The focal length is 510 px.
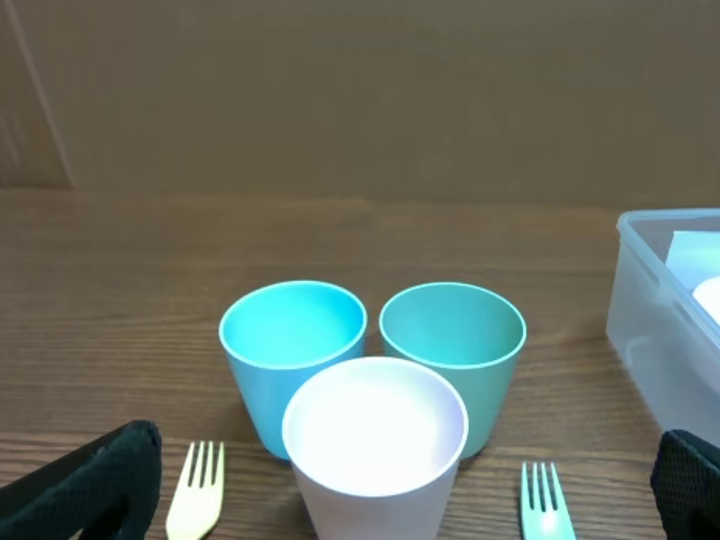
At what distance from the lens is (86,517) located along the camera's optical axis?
0.079 m

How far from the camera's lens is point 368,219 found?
22.55 inches

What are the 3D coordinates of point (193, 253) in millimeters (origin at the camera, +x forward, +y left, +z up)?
(516, 163, 16)

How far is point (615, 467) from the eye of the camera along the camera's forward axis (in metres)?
0.278

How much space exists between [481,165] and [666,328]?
0.337 m

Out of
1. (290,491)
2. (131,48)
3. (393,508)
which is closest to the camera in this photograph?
(393,508)

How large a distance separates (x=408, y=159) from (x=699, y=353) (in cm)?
39.6

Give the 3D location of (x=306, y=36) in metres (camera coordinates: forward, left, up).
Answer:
(0.527, 0.054, 0.242)

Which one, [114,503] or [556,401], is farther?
[556,401]

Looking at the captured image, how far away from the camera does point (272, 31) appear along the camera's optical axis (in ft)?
1.734

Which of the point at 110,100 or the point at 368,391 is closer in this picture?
the point at 368,391

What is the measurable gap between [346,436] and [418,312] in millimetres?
96

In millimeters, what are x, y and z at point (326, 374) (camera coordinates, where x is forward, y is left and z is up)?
(236, 15, -48)

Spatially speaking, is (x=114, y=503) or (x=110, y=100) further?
(x=110, y=100)

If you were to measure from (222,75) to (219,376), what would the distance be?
34.9cm

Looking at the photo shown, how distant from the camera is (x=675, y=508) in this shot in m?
0.082

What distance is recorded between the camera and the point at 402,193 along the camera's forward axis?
610 millimetres

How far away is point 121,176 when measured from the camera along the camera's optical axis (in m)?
0.640

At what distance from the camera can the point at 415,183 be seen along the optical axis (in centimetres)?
60.2

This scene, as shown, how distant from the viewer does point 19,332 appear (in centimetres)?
41.3

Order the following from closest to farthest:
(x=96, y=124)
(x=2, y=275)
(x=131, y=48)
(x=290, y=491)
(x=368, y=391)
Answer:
(x=368, y=391), (x=290, y=491), (x=2, y=275), (x=131, y=48), (x=96, y=124)

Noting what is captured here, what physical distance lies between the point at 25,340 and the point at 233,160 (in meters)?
0.293

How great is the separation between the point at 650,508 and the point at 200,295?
1.202 ft
